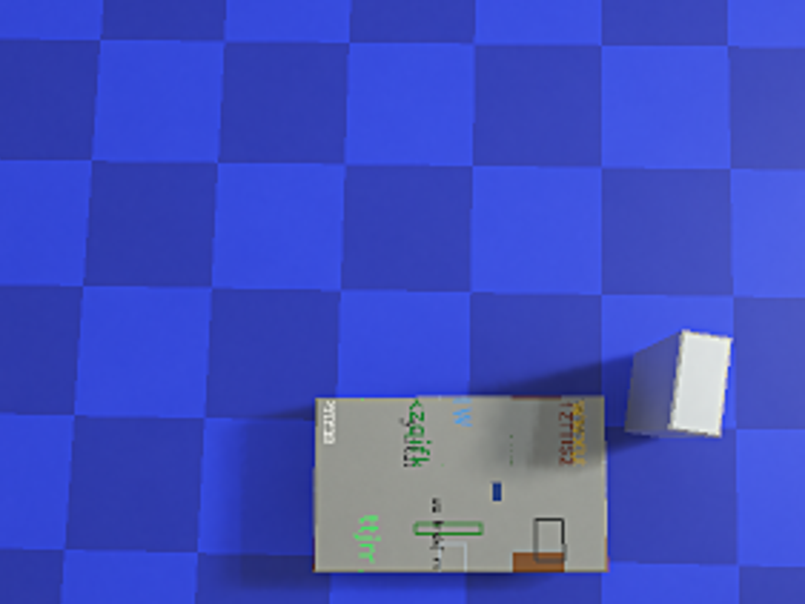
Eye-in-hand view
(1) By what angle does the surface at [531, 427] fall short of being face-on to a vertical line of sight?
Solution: 0 deg
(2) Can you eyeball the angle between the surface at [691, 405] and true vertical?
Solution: 89 deg
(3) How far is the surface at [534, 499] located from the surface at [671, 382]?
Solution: 5.8 cm
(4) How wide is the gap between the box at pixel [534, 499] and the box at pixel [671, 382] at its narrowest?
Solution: 1.0 cm
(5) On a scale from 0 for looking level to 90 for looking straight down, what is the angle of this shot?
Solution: 81 deg
